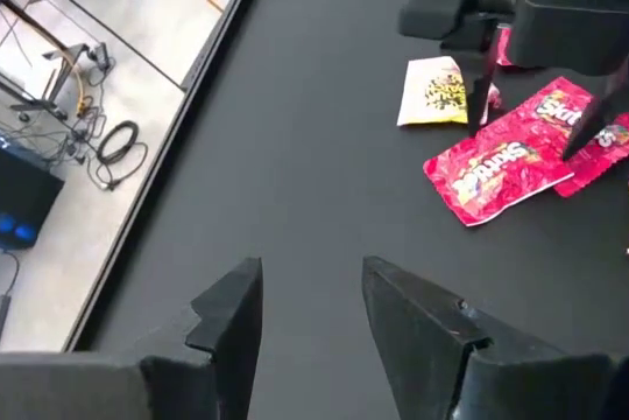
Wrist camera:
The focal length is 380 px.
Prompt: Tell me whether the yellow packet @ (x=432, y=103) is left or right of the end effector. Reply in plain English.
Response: Relative to the gripper, the yellow packet @ (x=432, y=103) is on the right.

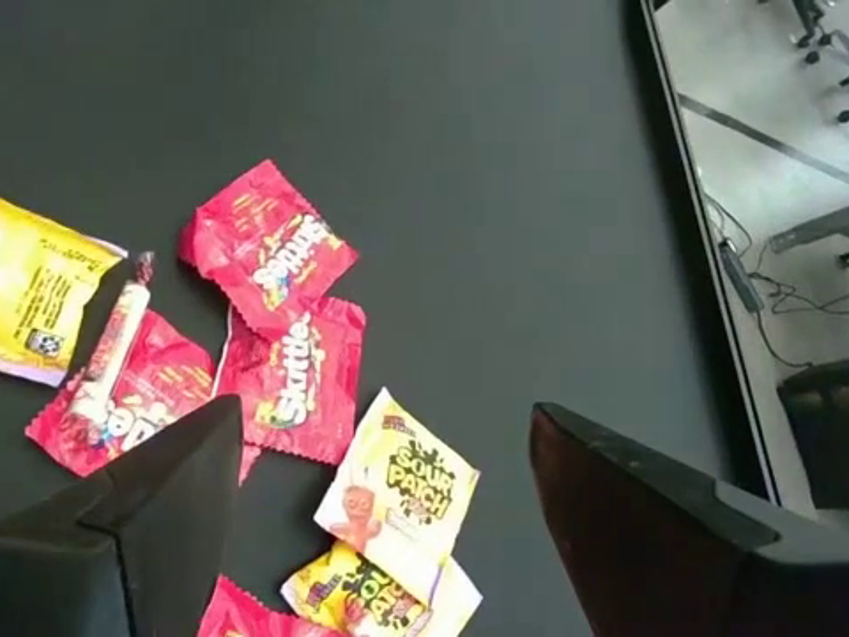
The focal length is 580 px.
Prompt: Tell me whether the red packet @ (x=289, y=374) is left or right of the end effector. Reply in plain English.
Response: Relative to the gripper, the red packet @ (x=289, y=374) is on the left.

